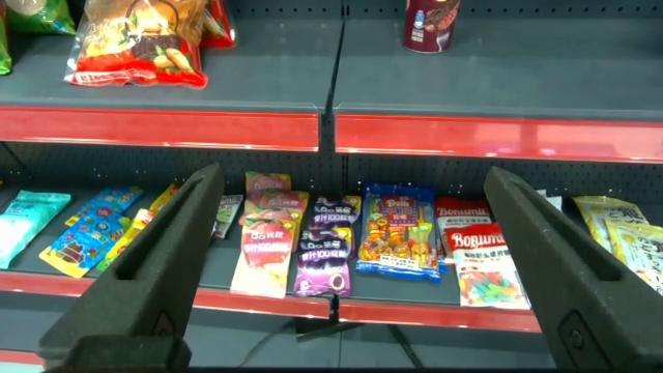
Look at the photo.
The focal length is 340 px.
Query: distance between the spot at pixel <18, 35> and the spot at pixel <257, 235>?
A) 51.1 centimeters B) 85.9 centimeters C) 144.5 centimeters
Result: A
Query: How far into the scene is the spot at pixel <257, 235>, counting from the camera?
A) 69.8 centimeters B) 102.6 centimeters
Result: A
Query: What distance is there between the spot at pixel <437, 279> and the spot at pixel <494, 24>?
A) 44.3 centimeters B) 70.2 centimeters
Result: A
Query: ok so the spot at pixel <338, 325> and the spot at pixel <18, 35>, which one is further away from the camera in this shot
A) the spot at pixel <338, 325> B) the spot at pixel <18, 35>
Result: A
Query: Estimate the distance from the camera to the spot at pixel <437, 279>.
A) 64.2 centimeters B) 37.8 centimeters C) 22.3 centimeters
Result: A
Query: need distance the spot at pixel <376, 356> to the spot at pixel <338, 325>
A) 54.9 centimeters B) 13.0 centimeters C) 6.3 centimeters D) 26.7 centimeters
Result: B
